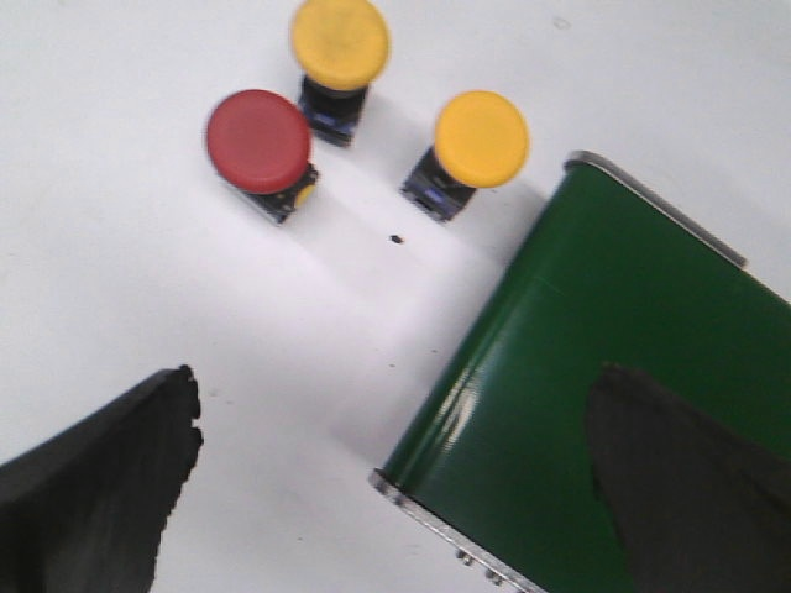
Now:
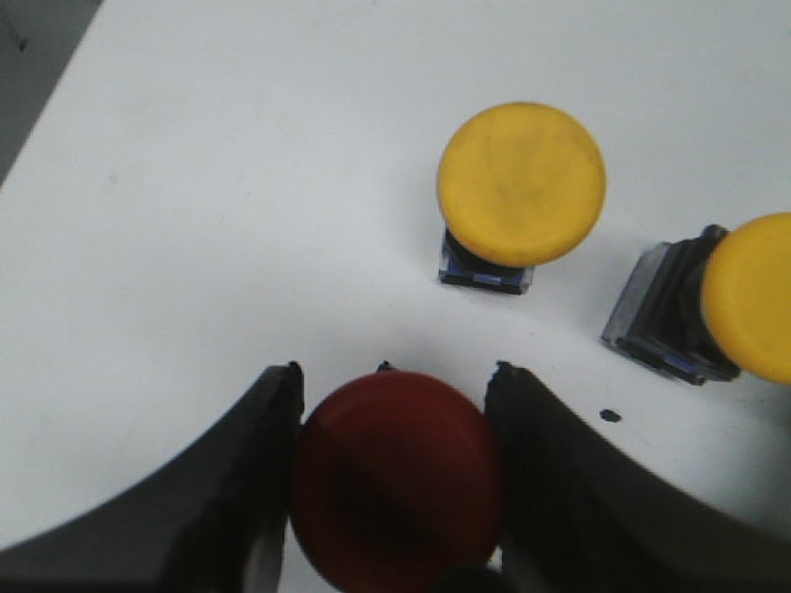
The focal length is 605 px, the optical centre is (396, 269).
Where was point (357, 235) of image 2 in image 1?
[243, 87]
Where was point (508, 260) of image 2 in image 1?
[324, 82]
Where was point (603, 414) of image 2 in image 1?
[392, 237]
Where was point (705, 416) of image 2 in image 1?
[455, 249]
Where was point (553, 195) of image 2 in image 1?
[356, 48]
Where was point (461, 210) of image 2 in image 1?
[300, 45]
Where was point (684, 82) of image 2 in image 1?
[485, 30]
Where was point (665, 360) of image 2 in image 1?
[427, 193]
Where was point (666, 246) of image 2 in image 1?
hidden
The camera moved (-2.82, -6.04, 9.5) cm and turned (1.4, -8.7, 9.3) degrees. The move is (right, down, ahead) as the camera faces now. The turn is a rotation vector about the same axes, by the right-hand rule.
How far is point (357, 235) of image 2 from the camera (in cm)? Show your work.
Match in image 1: (243, 87)
Lens distortion: small
Corrected for the turn = (243, 87) rotated by (-1.4, 8.7, -9.3) degrees = (313, 127)
Parallax in y = 127 - 235 = -108 px
Pixels from centre = 127 - 269 = -142 px
Depth = (focal length * move down - pixels from centre * move ahead) / parallax = (605 * (-6.04) - (-142) * 9.5) / (-108) = (-3654.2 - (-1349)) / (-108) = -2305.2 / (-108) = 21.3 cm
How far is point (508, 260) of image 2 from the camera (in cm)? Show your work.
Match in image 1: (324, 82)
Lens distortion: small
Corrected for the turn = (324, 82) rotated by (-1.4, 8.7, -9.3) degrees = (388, 106)
Parallax in y = 106 - 260 = -154 px
Pixels from centre = 106 - 269 = -163 px
Depth = (focal length * move down - pixels from centre * move ahead) / parallax = (605 * (-6.04) - (-163) * 9.5) / (-154) = (-3654.2 - (-1548.5)) / (-154) = -2105.7 / (-154) = 13.7 cm
